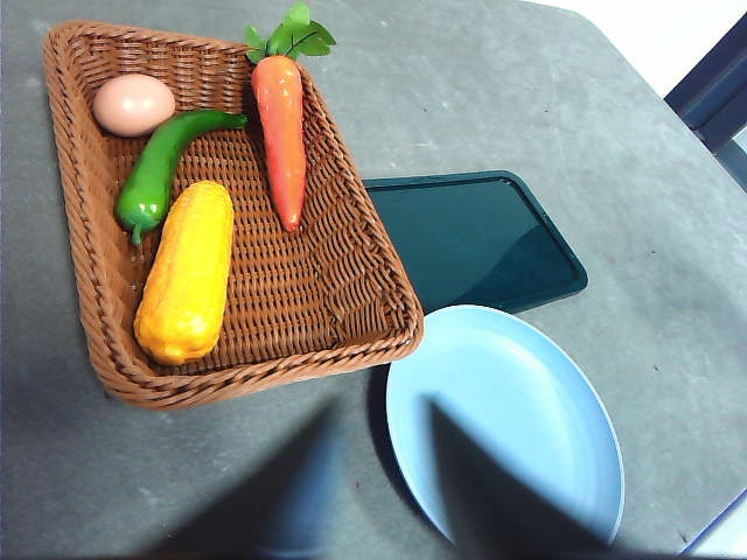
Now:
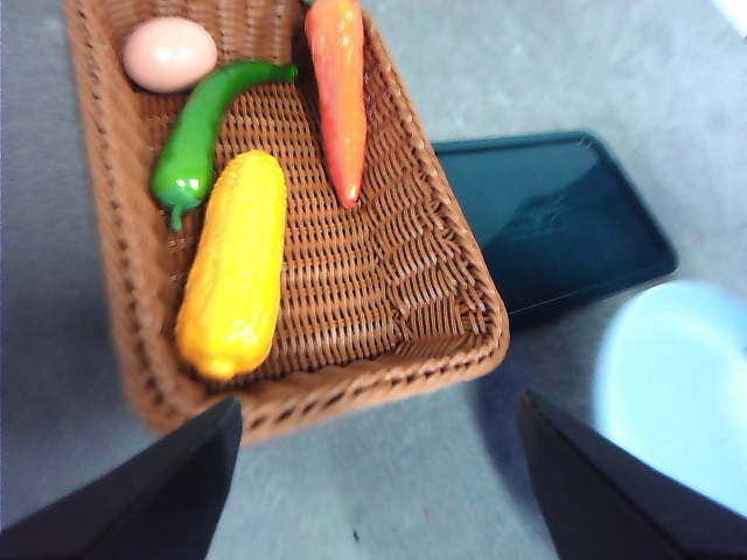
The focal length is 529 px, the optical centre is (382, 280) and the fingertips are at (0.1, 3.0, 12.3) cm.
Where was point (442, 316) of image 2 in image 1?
[370, 317]
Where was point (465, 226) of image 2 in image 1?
[387, 241]
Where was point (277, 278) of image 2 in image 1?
[224, 283]
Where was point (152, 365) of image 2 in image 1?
[113, 344]
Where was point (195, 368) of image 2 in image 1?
[151, 353]
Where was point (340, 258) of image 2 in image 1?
[283, 272]
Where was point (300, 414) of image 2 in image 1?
[239, 383]
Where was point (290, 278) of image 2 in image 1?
[237, 288]
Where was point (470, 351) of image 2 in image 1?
[389, 339]
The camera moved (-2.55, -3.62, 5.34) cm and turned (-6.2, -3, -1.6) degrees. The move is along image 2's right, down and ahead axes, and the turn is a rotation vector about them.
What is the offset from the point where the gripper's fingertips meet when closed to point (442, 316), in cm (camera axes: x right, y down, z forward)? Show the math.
In image 1: (370, 317)
Lens distortion: small
Corrected for the turn = (370, 317) rotated by (6.2, 3, 1.6) degrees = (397, 260)
Shift in y = 260 − 316 = -56 px
Pixels from centre = 260 − 280 = -20 px
Depth = (focal length × move down − pixels from centre × move ahead) ÷ shift = (529 × (-3.62) − (-20) × 5.34) ÷ (-56) = (-1914.98 − (-106.8)) ÷ (-56) = -1808.18 ÷ (-56) = 32.3 cm
Right of the camera = (x − centre x) × depth ÷ focal length = (442 − 382) × 32.3 ÷ 529 = 3.7 cm
Down from the camera = (y − centre y) × depth ÷ focal length = (316 − 280) × 32.3 ÷ 529 = 2.2 cm
Offset = (right, down, depth) − fingertips = (3.7, 2.2, 32.3) − (0.1, 3.0, 12.3) = (3.6, -0.8, 20.0) cm
Between the fingers? no
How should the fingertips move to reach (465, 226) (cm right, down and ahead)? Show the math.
In image 1: (387, 241)
Lens distortion: small
Corrected for the turn = (387, 241) rotated by (6.2, 3, 1.6) degrees = (417, 183)
Shift in x = 417 − 465 = -48 px
Pixels from centre = 417 − 382 = 35 px
Depth = (focal length × move right − pixels from centre × move ahead) ÷ shift = (529 × (-2.55) − 35 × 5.34) ÷ (-48) = (-1348.95 − 186.9) ÷ (-48) = -1535.85 ÷ (-48) = 32.0 cm
Right of the camera = (x − centre x) × depth ÷ focal length = (465 − 382) × 32.0 ÷ 529 = 5.0 cm
Down from the camera = (y − centre y) × depth ÷ focal length = (226 − 280) × 32.0 ÷ 529 = -3.3 cm
Offset = (right, down, depth) − fingertips = (5.0, -3.3, 32.0) − (0.1, 3.0, 12.3) = (4.9, -6.3, 19.7) cm
Between the fingers? no
